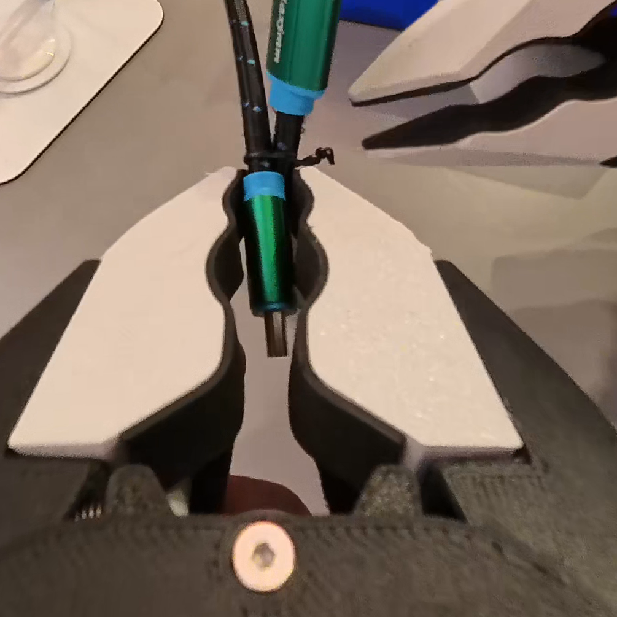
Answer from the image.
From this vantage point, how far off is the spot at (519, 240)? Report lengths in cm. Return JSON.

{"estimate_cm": 34.6}

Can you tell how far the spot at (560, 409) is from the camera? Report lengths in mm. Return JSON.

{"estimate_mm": 74}

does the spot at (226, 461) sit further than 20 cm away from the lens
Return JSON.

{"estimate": true}

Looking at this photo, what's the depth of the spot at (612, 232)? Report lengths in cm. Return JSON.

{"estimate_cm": 34.7}

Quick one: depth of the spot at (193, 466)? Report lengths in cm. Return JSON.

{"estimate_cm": 7.9}

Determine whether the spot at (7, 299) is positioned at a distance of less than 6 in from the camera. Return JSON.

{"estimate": false}

